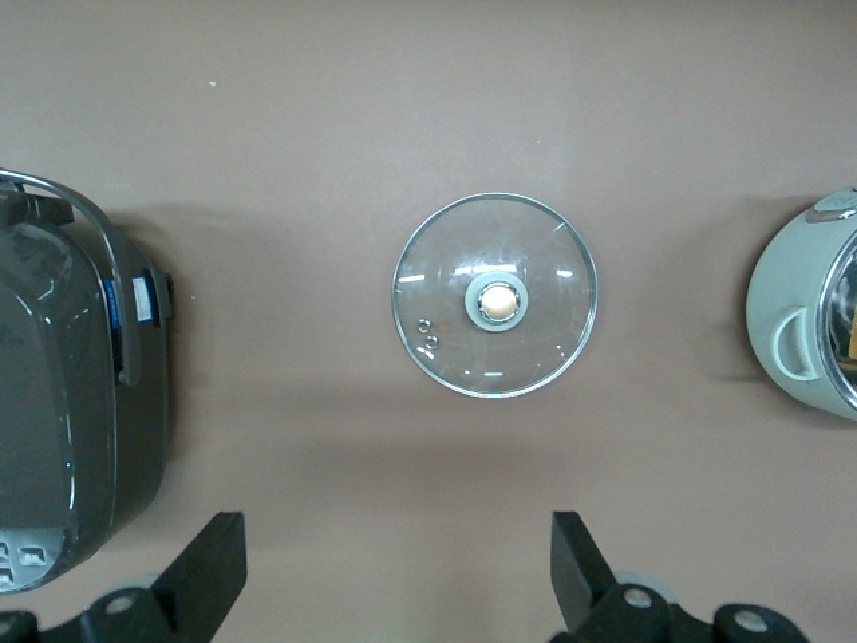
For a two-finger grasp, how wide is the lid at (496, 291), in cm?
23.8 centimeters.
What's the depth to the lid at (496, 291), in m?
0.562 meters.
